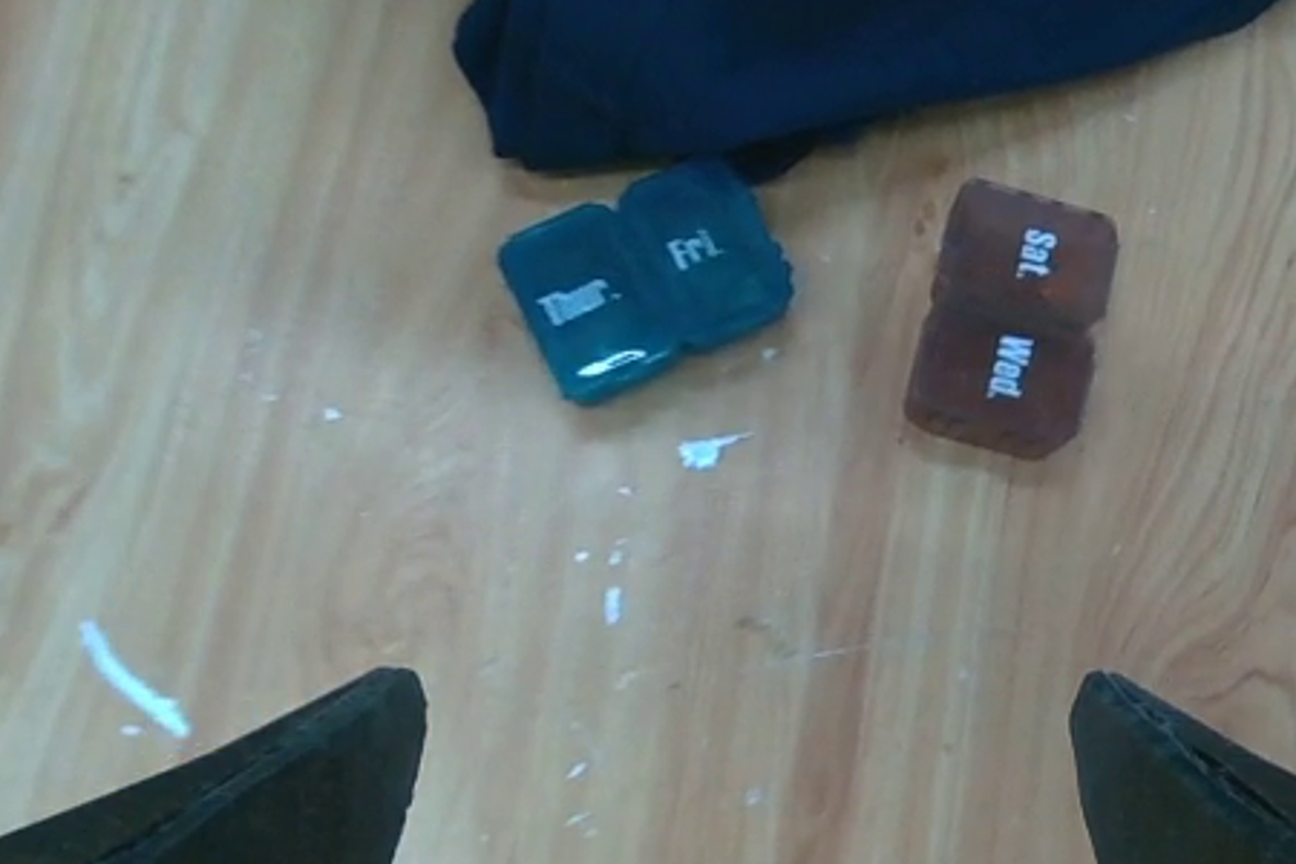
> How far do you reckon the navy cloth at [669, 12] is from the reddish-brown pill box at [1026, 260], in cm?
9.4 centimeters
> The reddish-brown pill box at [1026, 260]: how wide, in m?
0.039 meters
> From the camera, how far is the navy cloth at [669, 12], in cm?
22.5 centimeters
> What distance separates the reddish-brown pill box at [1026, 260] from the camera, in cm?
25.5 centimeters
